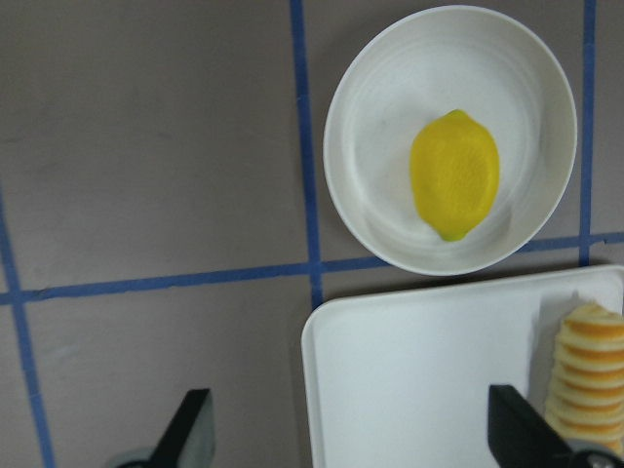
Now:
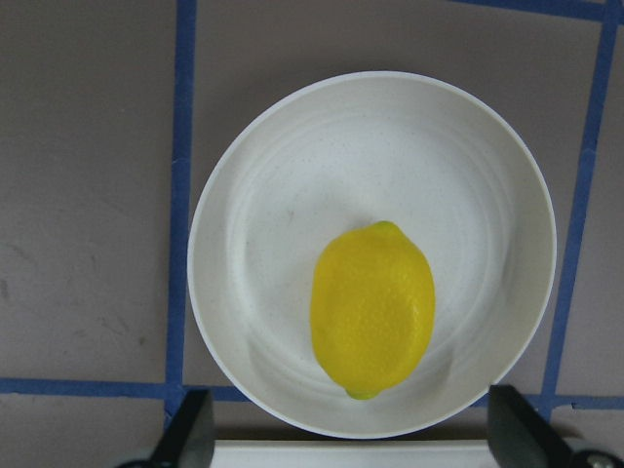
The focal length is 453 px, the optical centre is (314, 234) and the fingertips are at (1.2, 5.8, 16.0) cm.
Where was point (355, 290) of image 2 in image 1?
[446, 153]
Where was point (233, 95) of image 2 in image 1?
[333, 43]
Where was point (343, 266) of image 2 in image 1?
[435, 140]
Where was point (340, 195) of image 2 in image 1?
[416, 104]
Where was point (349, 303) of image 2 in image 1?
[444, 162]
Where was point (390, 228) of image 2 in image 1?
[460, 113]
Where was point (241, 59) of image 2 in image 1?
[336, 17]
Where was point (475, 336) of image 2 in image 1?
[525, 194]
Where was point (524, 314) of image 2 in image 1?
[558, 171]
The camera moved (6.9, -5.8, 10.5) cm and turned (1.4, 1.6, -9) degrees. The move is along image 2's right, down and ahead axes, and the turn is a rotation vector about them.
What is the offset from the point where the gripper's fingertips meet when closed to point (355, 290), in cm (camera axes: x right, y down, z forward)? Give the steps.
Match in image 1: (446, 153)
Lens distortion: small
Without the rotation = (446, 153) rotated by (-1.4, -1.6, 9) degrees = (442, 185)
Shift in y = 185 - 290 = -105 px
Pixels from centre = 185 - 234 = -49 px
Depth = (focal length · move down - pixels from centre · move ahead) / shift = (453 · (-5.8) - (-49) · 10.5) / (-105) = (-2627.4 - (-514.5)) / (-105) = -2112.9 / (-105) = 20.1 cm
Right of the camera = (x - centre x) · depth / focal length = (355 - 314) · 20.1 / 453 = 1.8 cm
Down from the camera = (y - centre y) · depth / focal length = (290 - 234) · 20.1 / 453 = 2.5 cm
Offset = (right, down, depth) - fingertips = (1.8, 2.5, 20.1) - (1.2, 5.8, 16.0) = (0.6, -3.3, 4.1) cm
Would closing now pinch that exact spot? no
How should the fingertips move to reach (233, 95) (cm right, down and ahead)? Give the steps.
Match in image 1: (333, 43)
Lens distortion: small
Without the rotation = (333, 43) rotated by (-1.4, -1.6, 9) degrees = (349, 60)
Shift in x = 349 - 233 = 116 px
Pixels from centre = 349 - 314 = 35 px
Depth = (focal length · move right - pixels from centre · move ahead) / shift = (453 · 6.9 - 35 · 10.5) / 116 = (3125.7 - 367.5) / 116 = 2758.2 / 116 = 23.8 cm
Right of the camera = (x - centre x) · depth / focal length = (233 - 314) · 23.8 / 453 = -4.3 cm
Down from the camera = (y - centre y) · depth / focal length = (95 - 234) · 23.8 / 453 = -7.3 cm
Offset = (right, down, depth) - fingertips = (-4.3, -7.3, 23.8) - (1.2, 5.8, 16.0) = (-5.5, -13.1, 7.8) cm
Would closing now pinch that exact spot? no
